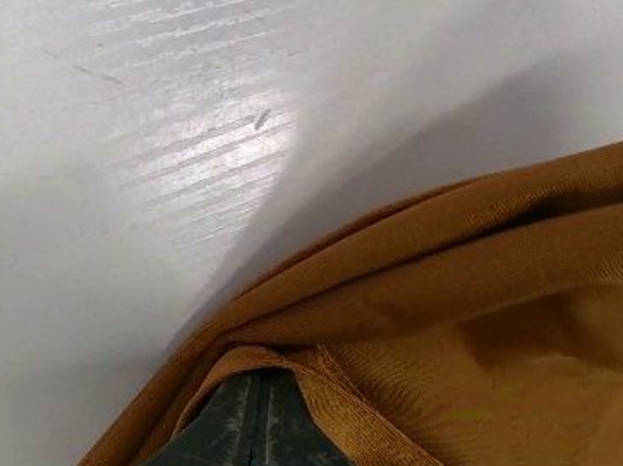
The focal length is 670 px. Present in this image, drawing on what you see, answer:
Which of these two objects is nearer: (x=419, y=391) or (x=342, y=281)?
(x=342, y=281)

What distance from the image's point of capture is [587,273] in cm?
12.9

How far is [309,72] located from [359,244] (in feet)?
0.12

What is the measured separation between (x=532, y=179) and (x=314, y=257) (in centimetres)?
4.7

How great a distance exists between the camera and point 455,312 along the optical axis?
0.14m

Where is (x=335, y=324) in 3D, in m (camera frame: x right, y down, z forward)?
(0.005, 0.019, 0.140)

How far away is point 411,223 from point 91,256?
0.06 metres

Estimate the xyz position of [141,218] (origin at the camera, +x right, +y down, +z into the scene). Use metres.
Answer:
(-0.032, -0.003, 0.127)

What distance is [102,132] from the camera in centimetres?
11.8

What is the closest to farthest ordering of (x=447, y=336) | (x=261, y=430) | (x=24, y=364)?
(x=261, y=430)
(x=24, y=364)
(x=447, y=336)

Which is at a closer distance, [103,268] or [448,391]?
[103,268]

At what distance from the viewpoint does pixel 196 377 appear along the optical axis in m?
0.14

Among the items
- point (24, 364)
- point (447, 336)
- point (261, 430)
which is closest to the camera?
point (261, 430)

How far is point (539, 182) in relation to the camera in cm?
13.7

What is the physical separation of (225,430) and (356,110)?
72 mm

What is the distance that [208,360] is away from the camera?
0.14 m

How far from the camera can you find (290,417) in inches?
4.17

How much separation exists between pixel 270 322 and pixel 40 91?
6.2 cm

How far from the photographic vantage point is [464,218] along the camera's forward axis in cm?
13.9

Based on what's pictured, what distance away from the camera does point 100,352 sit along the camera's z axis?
0.13 meters

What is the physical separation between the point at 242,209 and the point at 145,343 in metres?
0.03

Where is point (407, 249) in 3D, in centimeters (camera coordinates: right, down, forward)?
(2.0, 0.4, 13.9)

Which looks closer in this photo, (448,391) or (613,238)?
(613,238)
